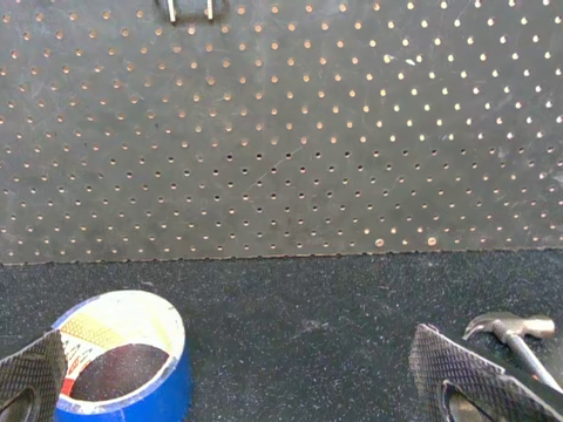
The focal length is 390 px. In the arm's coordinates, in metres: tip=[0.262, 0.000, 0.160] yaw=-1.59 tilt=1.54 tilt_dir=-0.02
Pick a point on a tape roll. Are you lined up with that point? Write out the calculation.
Tape roll: at (124, 318)
Spot straight below the gripper: below the picture
Offset right in the picture ≈ -0.091 m
Offset up in the picture ≈ 0.135 m
Picture right, in the arm's axes = (cos(yaw), sin(yaw)) = (cos(-1.59), sin(-1.59)) = (-0.019, -1.000)
Picture up, in the arm's axes = (-sin(yaw), cos(yaw)) = (1.000, -0.019)
Move = offset right * picture right + offset up * picture up = -0.091 * (-0.019, -1.000) + 0.135 * (1.000, -0.019) = (0.137, 0.088) m
Goal = tip + move = (0.262, 0.000) + (0.137, 0.088) = (0.399, 0.088) m
Length of the move = sqrt(0.137^2 + 0.088^2) = 0.163 m
Lined up (within 0.02 m)? 0.163 >= 0.02, so no
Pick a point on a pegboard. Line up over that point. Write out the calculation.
Pegboard: at (93, 133)
Spot straight below the gripper: below the picture
Offset right in the picture ≈ -0.131 m
Offset up in the picture ≈ 0.252 m
Picture right, in the arm's axes = (cos(yaw), sin(yaw)) = (cos(-1.59), sin(-1.59)) = (-0.019, -1.000)
Picture up, in the arm's axes = (-sin(yaw), cos(yaw)) = (1.000, -0.019)
Move = offset right * picture right + offset up * picture up = -0.131 * (-0.019, -1.000) + 0.252 * (1.000, -0.019) = (0.254, 0.126) m
Goal = tip + move = (0.262, 0.000) + (0.254, 0.126) = (0.516, 0.126) m
Length of the move = sqrt(0.254^2 + 0.126^2) = 0.284 m
Lined up before the move (within 0.02 m)? 0.284 >= 0.02, so no
